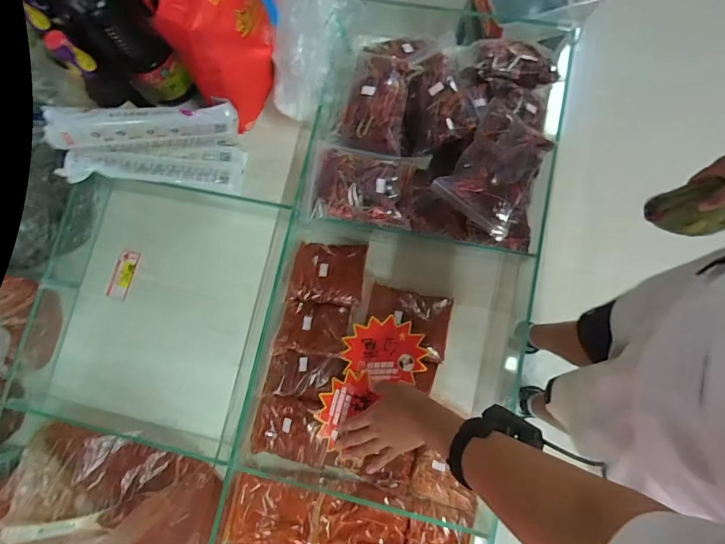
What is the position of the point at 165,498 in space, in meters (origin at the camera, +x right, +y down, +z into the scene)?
(-0.297, 0.342, 0.621)

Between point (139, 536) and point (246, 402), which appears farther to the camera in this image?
point (246, 402)

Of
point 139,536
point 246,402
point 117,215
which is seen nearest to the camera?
point 139,536

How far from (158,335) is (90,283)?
16.2 centimetres

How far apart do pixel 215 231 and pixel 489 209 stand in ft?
1.669

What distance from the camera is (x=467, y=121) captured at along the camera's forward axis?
0.657 meters

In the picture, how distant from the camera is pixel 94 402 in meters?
0.725

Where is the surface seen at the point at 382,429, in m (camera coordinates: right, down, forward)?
(0.029, 0.228, 0.593)

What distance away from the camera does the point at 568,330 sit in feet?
3.512

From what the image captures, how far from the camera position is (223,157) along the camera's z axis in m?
0.766

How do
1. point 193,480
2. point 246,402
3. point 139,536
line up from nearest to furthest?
point 139,536 < point 193,480 < point 246,402

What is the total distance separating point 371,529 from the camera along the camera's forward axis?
640 mm

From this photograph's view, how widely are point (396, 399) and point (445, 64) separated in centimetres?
54.0

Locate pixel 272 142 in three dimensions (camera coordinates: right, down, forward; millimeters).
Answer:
(-176, -255, 807)

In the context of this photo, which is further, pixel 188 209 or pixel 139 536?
pixel 188 209

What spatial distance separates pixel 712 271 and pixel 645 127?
184.8 cm

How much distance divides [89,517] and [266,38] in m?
0.789

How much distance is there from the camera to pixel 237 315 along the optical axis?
0.754m

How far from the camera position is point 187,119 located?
2.218 ft

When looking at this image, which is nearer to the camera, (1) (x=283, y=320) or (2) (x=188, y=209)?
(1) (x=283, y=320)

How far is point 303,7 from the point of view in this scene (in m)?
0.660

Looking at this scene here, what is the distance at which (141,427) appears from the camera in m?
0.707

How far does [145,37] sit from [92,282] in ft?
1.456
